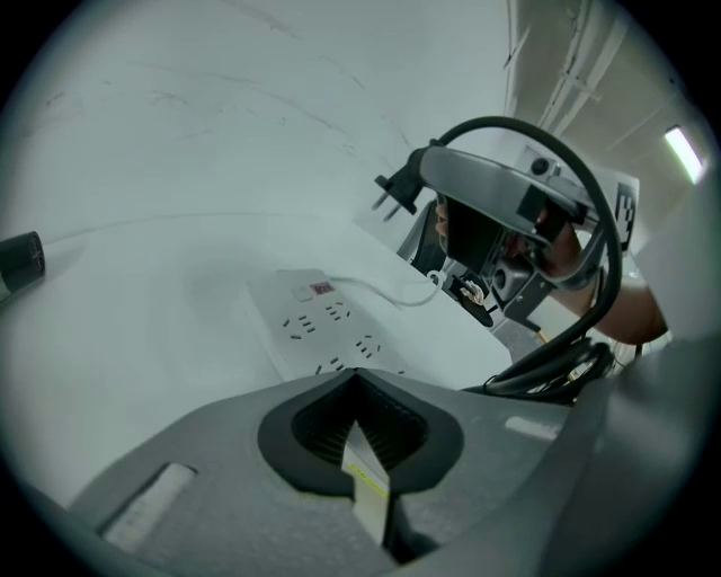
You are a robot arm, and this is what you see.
Find which of the power strip at pixel column 321, row 327 and point column 404, row 355 lies farther from the camera.
Answer: point column 404, row 355
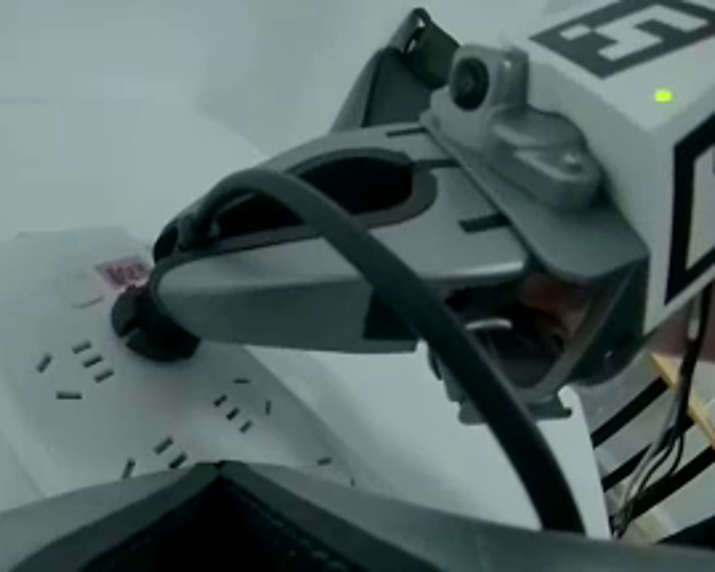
Find which of point column 182, row 152 and the power strip at pixel column 94, row 381 lies farther from the camera.
Answer: point column 182, row 152
